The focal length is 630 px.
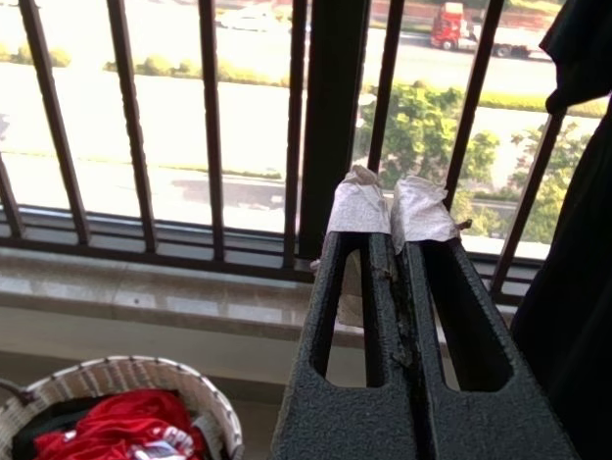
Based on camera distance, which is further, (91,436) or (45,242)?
(45,242)

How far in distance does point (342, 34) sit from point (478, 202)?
53.3 centimetres

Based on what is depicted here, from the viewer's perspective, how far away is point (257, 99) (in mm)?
1156

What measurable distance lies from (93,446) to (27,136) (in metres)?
0.69

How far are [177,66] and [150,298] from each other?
1.585ft

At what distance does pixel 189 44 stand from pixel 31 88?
1.064 ft

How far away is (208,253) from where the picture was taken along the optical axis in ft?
4.39

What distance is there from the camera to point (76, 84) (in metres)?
1.18

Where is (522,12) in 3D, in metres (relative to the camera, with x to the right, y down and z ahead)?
(0.343, -0.338, 0.970)

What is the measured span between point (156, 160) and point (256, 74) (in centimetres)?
29.6

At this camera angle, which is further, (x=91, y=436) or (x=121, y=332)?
(x=121, y=332)

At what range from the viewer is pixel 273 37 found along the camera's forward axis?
106.5cm

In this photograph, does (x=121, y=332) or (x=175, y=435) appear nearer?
(x=175, y=435)

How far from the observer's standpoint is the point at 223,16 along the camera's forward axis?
41.46 inches

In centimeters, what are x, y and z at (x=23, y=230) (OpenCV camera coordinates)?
(-58.0, 0.2, 135.3)

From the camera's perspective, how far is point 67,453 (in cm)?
82.2

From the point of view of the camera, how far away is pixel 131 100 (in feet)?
3.85

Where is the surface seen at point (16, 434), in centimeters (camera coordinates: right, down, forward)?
(-40.5, 28.9, 92.3)

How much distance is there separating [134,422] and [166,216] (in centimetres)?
60.4

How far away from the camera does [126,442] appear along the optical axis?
82.8cm

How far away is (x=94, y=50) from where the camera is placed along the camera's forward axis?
1.12 m
